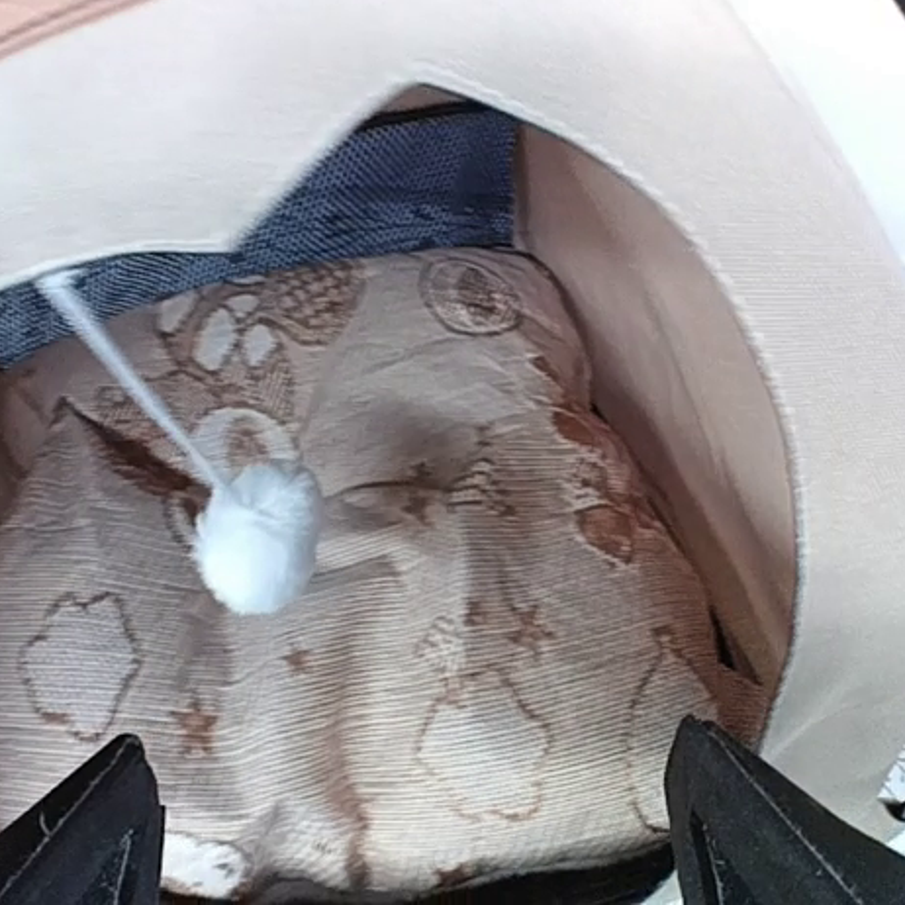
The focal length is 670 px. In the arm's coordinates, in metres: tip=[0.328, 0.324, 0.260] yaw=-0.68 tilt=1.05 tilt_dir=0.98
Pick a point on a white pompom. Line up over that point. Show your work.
White pompom: at (257, 533)
Going straight down, the gripper lands at: (476, 799)
Gap right in the image ≈ -0.047 m
Gap up in the image ≈ 0.065 m
Image right, in the arm's axes = (cos(yaw), sin(yaw)) = (cos(-0.68), sin(-0.68)) = (0.778, -0.629)
Image up, in the arm's axes = (-sin(yaw), cos(yaw)) = (0.629, 0.778)
Move = gap right × image right + gap up × image up = -0.047 × (0.778, -0.629) + 0.065 × (0.629, 0.778) = (0.004, 0.080) m
New position = tip + move = (0.328, 0.324) + (0.004, 0.080) = (0.332, 0.404) m
Length of the move = √(0.004² + 0.080²) = 0.080 m
Already lined up (within 0.02 m)? 0.080 ≥ 0.02, so no
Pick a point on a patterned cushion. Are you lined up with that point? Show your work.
Patterned cushion: at (457, 714)
Going straight down, the gripper lands at: (476, 799)
Gap right in the image ≈ -0.005 m
Gap up in the image ≈ 0.027 m
Image right, in the arm's axes = (cos(yaw), sin(yaw)) = (cos(-0.68), sin(-0.68)) = (0.778, -0.629)
Image up, in the arm's axes = (-sin(yaw), cos(yaw)) = (0.629, 0.778)
Move = gap right × image right + gap up × image up = -0.005 × (0.778, -0.629) + 0.027 × (0.629, 0.778) = (0.013, 0.024) m
New position = tip + move = (0.328, 0.324) + (0.013, 0.024) = (0.341, 0.348) m
Length of the move = √(0.013² + 0.024²) = 0.027 m
Lined up (within 0.02 m)? 0.027 ≥ 0.02, so no
